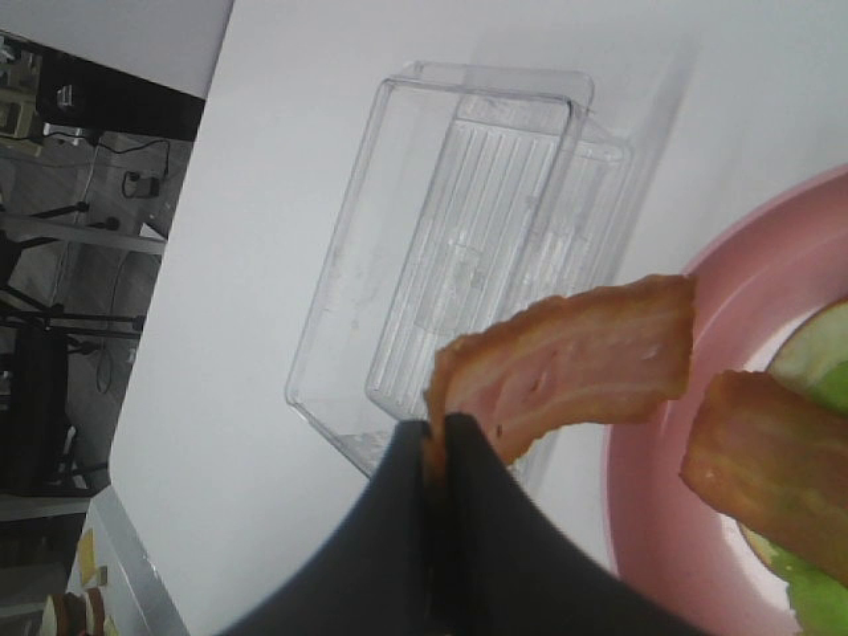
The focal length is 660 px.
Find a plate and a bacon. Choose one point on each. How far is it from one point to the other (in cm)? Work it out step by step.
Plate: pixel (775, 268), depth ≈ 22.9 cm
Bacon: pixel (766, 451), depth ≈ 20.6 cm
Gap in the image plane ≈ 5.9 cm
Depth gap = 22.9 − 20.6 = 2.3 cm
Total distance = √(gap in the image plane² + depth gap²) = √(5.9² + 2.3²) = 6.3 cm
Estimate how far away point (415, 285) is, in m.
0.38
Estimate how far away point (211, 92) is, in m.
0.64
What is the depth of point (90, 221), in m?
3.31
